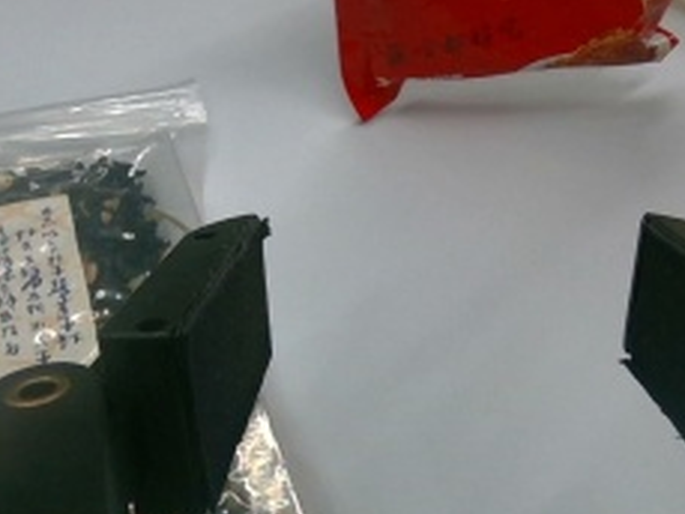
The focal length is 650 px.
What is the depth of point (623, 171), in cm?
27.1
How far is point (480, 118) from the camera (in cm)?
28.9
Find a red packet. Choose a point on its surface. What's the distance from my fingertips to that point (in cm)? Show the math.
Where the fingertips would meet: at (438, 265), depth ≈ 10.8 cm
Red packet: at (459, 4), depth ≈ 24.8 cm
Ahead = object depth − fingertip depth = 24.8 − 10.8 = 14.0 cm
Right of the fingertips ≈ 1.4 cm
Down from the fingertips ≈ -10.6 cm
Straight-line distance = √(ahead² + right² + down²) = √(14.0² + 1.4² + (-10.6)²) = 17.6 cm
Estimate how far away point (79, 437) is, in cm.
6.7
